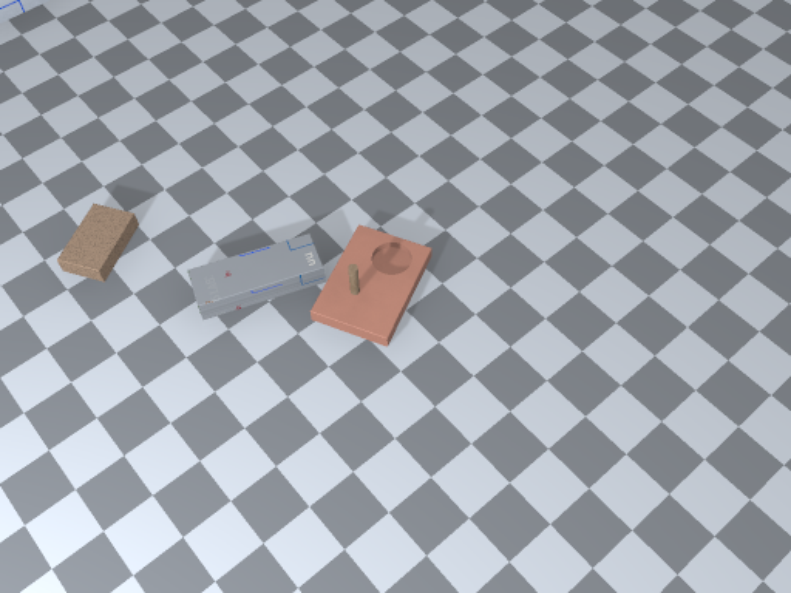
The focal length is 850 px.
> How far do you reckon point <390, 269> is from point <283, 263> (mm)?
97
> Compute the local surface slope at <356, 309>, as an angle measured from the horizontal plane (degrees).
0
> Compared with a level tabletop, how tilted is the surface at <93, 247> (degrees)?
0
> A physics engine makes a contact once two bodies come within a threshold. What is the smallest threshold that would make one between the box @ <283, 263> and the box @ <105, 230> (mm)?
78
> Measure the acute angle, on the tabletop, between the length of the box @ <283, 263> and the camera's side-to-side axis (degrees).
21
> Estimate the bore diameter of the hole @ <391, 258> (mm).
37
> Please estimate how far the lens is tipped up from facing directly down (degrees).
33
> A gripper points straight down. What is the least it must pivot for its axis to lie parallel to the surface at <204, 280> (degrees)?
90
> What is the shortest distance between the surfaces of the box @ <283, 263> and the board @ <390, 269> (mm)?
5
